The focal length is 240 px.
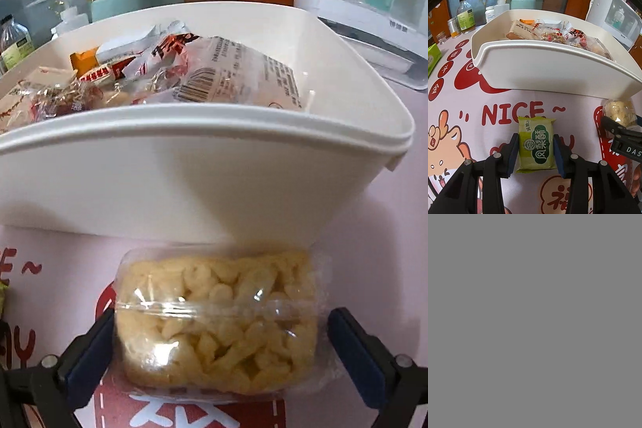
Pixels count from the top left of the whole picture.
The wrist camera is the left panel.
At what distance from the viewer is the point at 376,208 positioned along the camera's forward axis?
5.42 inches

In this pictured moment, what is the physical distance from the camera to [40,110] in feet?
0.434

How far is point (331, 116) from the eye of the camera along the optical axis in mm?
117

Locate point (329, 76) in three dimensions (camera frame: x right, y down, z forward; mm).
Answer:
(69, -88, 119)

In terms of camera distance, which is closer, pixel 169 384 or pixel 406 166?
pixel 169 384

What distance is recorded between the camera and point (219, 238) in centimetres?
11.0

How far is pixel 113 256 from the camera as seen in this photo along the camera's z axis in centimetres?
12.8

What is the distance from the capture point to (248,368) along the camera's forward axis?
73mm

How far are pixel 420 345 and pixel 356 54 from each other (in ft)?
0.539

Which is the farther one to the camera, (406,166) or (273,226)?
(406,166)

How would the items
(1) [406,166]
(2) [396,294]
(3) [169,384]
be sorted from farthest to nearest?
(1) [406,166] > (2) [396,294] > (3) [169,384]

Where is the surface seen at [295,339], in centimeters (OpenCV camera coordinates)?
(3.1, 4.7, 7.8)

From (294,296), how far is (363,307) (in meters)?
0.055

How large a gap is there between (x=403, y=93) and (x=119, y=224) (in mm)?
422

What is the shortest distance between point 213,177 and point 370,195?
13.2cm

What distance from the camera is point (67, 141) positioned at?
0.060m

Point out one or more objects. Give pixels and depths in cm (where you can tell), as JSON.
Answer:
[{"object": "clear plastic container", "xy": [390, 20]}, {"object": "white bin", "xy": [146, 174], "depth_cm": 7.2}]

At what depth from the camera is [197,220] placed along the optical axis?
0.097 meters
